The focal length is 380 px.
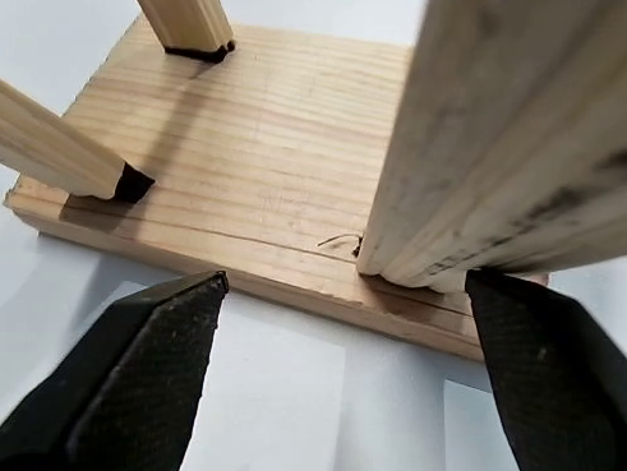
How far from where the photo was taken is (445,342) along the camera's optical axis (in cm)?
14.0

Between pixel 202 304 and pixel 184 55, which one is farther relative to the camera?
pixel 184 55

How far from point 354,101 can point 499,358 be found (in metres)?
0.146

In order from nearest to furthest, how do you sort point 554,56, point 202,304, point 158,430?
point 554,56 → point 158,430 → point 202,304

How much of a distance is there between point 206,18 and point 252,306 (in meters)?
0.140

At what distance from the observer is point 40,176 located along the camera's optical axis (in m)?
0.151

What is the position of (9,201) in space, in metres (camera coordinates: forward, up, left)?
(0.180, 0.015, 0.134)

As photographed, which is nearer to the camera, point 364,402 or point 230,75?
point 364,402

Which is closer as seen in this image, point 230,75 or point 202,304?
point 202,304

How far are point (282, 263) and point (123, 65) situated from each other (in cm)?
15.5

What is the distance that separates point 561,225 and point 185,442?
81 millimetres

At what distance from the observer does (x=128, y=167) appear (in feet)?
0.555

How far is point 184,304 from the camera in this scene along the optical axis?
0.258 ft

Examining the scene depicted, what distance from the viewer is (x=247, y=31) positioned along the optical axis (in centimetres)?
22.2

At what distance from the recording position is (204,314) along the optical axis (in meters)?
0.089

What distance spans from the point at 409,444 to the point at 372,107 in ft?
0.478

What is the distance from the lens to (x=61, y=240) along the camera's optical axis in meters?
0.203

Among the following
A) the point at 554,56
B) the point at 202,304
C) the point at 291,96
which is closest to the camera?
the point at 554,56

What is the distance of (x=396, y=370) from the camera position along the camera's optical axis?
14.8 centimetres

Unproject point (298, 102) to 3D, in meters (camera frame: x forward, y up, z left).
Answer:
(0.193, 0.065, 0.007)

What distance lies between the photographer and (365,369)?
0.493 ft

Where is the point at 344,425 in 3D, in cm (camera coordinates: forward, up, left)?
(14.2, -7.2, -1.2)

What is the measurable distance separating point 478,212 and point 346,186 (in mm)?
100
